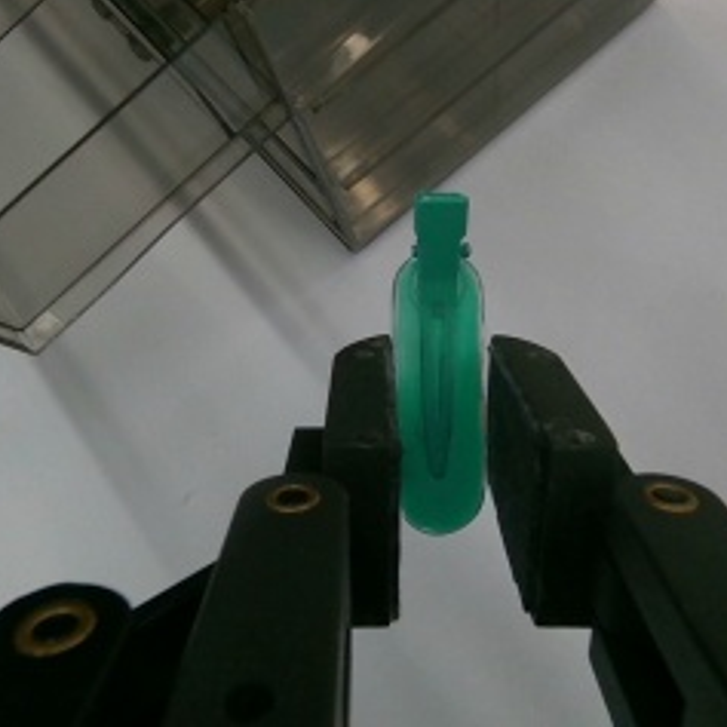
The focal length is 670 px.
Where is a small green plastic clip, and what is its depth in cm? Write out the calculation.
Location: (437, 283)
Endpoints: (431, 194), (447, 531)
Span in pixels = √((447 - 431)² + (531 - 194)²) = 337 px
Physical span ≈ 4.7 cm
Distance from the camera = focal length · physical span / span in pixels = 670 · 4.7 / 337 = 9.3 cm
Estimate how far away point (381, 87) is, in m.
0.156
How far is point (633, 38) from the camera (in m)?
0.217
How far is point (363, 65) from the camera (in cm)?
14.6
